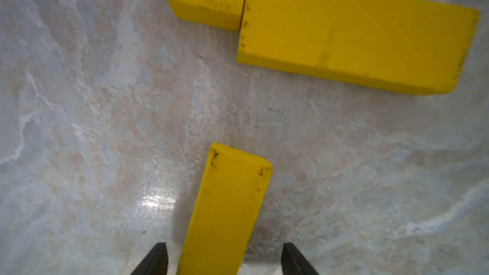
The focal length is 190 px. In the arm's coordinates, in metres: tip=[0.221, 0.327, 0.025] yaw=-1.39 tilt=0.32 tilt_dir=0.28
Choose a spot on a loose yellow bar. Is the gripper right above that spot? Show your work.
Loose yellow bar: at (225, 210)
Spot straight below the gripper: (228, 252)
Offset right in the picture ≈ -0.002 m
Offset up in the picture ≈ 0.025 m
Picture right, in the arm's axes = (cos(yaw), sin(yaw)) = (cos(-1.39), sin(-1.39)) = (0.180, -0.984)
Picture up, in the arm's axes = (-sin(yaw), cos(yaw)) = (0.984, 0.180)
Move = offset right * picture right + offset up * picture up = -0.002 * (0.180, -0.984) + 0.025 * (0.984, 0.180) = (0.024, 0.006) m
New position = tip + move = (0.221, 0.327) + (0.024, 0.006) = (0.245, 0.333) m
Length of the move = sqrt(0.024^2 + 0.006^2) = 0.025 m
Lined up (within 0.02 m)? 0.025 >= 0.02, so no
